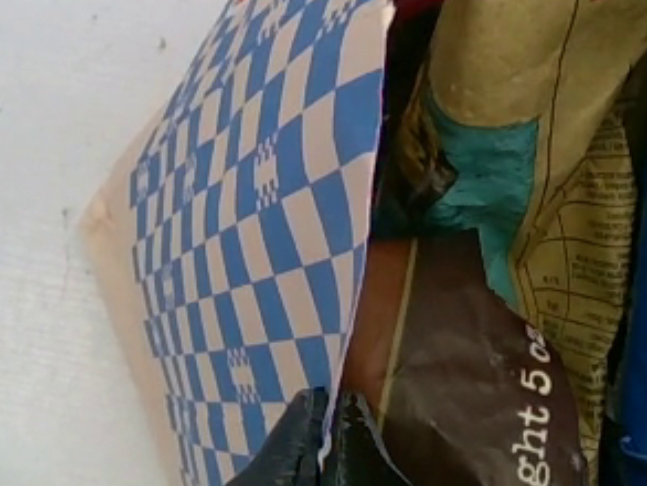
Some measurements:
glossy brown packet position in the image:
(478, 405)
